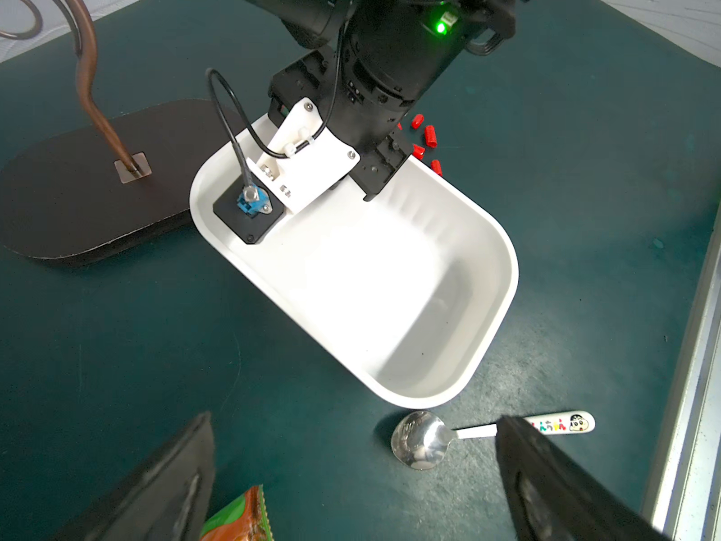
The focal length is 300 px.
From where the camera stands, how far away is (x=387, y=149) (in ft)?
0.663

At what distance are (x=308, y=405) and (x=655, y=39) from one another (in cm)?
77.0

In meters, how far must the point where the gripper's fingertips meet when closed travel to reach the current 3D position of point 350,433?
0.160

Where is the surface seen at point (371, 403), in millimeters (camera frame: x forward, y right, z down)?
(250, 8, 101)

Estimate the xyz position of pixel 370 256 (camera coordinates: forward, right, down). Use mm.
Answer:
(290, 10, -13)

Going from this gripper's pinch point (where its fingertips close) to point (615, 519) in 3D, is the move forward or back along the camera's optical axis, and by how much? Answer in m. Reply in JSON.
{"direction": "back", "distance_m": 0.038}

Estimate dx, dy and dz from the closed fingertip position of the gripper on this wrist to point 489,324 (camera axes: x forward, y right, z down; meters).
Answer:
(0.126, 0.094, -0.012)

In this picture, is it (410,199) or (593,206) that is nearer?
(410,199)

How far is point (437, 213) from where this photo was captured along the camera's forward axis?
27.5 cm

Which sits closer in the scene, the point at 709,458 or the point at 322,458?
the point at 322,458

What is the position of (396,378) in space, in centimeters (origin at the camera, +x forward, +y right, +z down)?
(25.5, 3.0, 8.4)

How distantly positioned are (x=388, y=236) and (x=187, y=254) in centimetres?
18.4

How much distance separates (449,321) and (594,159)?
302 millimetres

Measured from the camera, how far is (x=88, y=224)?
244mm

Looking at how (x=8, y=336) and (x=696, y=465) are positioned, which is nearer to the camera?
(x=8, y=336)

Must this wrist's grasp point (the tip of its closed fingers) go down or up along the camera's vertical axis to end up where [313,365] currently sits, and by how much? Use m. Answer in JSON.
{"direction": "down", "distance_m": 0.025}

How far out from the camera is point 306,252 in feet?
0.923

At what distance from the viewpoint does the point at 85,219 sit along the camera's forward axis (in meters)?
0.245

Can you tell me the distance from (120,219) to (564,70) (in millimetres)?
586

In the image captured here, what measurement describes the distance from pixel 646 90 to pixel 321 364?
0.606 metres

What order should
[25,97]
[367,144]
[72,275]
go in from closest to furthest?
[367,144], [72,275], [25,97]

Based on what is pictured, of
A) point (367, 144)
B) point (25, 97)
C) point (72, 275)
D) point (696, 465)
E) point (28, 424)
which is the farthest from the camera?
point (25, 97)

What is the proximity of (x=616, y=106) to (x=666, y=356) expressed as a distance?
0.333 meters

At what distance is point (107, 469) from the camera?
0.211m

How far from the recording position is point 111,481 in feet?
0.686

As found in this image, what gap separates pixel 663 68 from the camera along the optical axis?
1.583 feet

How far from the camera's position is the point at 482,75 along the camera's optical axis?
1.345 ft
